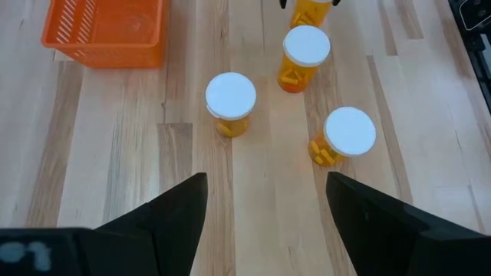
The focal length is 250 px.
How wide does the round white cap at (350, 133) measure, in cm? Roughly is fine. Somewhere near 4 centimeters.
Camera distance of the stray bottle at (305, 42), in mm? Depth: 243 millimeters.
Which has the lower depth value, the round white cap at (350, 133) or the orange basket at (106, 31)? The round white cap, it seems.
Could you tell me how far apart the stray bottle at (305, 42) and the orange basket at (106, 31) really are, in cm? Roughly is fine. They're about 25 centimeters apart.
